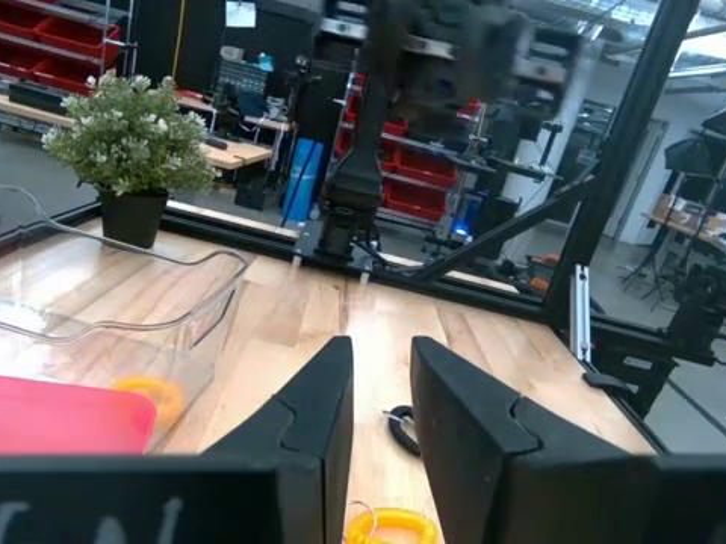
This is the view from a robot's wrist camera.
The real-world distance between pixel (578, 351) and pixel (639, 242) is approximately 139.6 inches.
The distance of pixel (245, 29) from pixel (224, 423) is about 140.8 inches.
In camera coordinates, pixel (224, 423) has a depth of 14.5 inches.
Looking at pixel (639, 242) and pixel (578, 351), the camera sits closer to pixel (578, 351).
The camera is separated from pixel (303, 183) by 134.7 inches.
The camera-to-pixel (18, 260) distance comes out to 19.5 inches.
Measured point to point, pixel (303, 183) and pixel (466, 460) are 135.4 inches apart.
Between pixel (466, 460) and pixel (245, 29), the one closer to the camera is pixel (466, 460).
